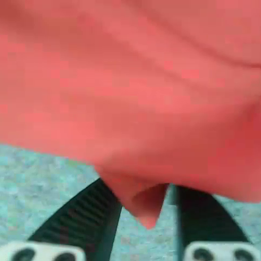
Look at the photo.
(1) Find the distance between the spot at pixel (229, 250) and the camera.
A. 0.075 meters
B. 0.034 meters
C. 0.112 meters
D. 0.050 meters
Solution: A
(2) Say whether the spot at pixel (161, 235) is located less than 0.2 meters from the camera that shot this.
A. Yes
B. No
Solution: A
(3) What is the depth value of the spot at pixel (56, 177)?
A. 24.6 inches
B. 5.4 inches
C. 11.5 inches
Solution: B
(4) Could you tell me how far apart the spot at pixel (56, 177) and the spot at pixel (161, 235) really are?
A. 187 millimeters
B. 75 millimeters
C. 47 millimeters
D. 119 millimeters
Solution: B
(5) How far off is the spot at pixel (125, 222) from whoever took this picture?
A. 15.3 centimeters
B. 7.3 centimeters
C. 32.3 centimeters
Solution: A
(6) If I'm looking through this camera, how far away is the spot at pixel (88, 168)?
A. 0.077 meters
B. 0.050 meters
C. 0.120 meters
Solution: C
